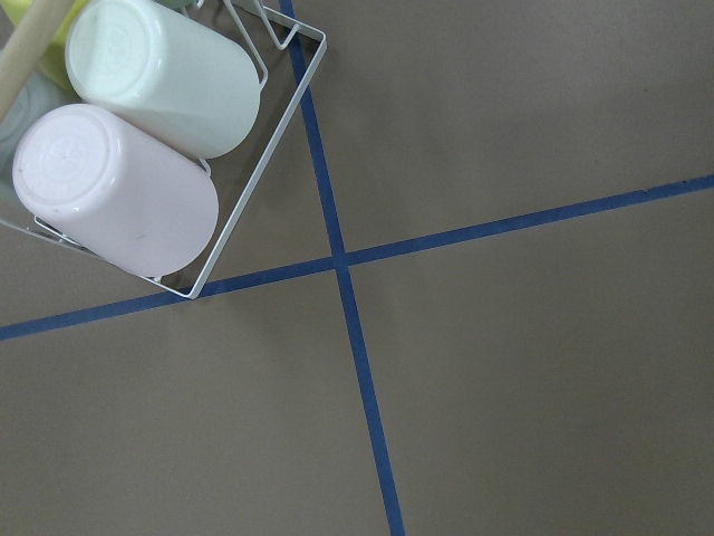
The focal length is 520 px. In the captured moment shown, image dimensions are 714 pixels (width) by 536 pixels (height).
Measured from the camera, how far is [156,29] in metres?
0.24

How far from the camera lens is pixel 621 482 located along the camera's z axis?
1.182 ft

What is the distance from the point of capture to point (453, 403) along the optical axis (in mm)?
370

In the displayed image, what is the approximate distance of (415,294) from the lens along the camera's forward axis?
1.252 feet

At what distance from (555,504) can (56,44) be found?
0.41 m

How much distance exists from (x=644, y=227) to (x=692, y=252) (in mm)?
39

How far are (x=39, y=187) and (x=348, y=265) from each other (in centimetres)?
20.9

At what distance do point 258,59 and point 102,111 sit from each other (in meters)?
0.19

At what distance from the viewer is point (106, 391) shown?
14.79 inches

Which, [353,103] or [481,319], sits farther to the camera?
[353,103]

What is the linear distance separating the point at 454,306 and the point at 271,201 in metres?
0.16

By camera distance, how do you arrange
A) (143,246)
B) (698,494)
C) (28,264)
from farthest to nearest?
(28,264)
(698,494)
(143,246)

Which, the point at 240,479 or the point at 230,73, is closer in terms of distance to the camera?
the point at 230,73

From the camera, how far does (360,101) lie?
0.40 meters

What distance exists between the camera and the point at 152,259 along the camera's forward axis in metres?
0.28

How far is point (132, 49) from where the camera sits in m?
0.24

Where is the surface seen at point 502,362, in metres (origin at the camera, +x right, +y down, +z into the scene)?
(0.104, 0.066, 0.374)

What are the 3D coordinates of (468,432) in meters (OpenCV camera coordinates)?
(0.078, 0.114, 0.367)

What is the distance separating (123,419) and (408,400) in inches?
8.09

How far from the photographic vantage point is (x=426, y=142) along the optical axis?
39.8cm

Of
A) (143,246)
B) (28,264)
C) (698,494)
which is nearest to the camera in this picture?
(143,246)

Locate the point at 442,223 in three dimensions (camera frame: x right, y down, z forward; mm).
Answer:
(63, -35, 389)

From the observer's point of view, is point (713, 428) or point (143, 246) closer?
point (143, 246)
